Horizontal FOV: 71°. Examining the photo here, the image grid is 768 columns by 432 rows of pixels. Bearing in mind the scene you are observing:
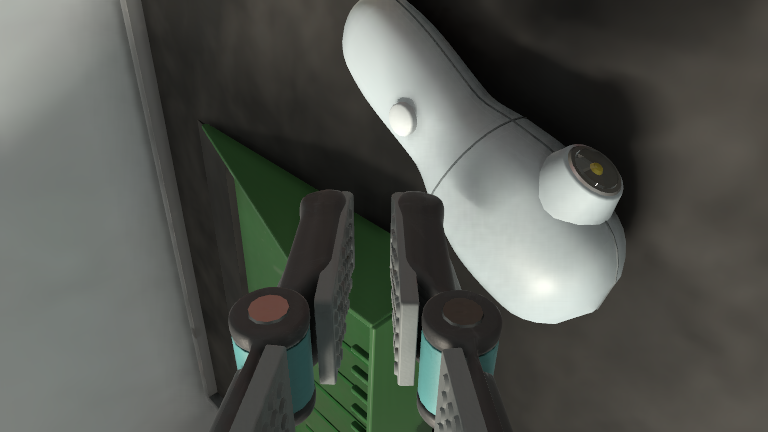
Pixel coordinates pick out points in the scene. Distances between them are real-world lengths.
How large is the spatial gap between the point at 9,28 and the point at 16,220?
126 mm

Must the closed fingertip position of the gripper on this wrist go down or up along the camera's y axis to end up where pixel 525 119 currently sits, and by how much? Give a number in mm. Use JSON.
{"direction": "up", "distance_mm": 41}

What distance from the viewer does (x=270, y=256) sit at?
1.134 feet

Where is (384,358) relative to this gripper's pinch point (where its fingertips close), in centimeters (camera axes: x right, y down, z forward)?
(0.3, 4.6, 8.3)

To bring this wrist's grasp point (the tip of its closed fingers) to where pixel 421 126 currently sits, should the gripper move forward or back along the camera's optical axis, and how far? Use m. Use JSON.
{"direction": "forward", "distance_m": 0.036}

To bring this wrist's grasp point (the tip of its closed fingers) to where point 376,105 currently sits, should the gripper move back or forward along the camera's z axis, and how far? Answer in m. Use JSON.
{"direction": "forward", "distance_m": 0.051}

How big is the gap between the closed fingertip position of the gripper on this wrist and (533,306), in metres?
0.053

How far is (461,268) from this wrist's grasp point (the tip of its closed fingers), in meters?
0.100

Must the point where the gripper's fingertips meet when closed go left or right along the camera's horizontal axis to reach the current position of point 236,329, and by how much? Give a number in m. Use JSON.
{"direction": "left", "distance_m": 0.023}

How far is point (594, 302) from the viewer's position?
153mm

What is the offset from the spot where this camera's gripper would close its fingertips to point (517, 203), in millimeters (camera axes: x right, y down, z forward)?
(40, -15, 13)

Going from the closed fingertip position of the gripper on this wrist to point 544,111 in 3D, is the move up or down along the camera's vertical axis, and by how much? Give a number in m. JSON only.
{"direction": "up", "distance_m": 0.045}

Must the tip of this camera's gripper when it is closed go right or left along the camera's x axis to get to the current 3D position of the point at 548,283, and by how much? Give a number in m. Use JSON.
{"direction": "right", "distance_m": 0.048}

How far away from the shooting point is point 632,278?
17.3cm

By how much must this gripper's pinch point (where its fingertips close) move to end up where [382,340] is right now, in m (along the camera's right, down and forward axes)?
(0.003, 0.037, 0.076)

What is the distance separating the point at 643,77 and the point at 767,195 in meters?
0.043

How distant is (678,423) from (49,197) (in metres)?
0.393

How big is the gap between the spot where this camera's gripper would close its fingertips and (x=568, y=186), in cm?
5.5

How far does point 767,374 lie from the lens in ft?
0.504

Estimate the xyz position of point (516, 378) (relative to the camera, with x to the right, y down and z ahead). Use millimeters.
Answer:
(56, 68, 229)
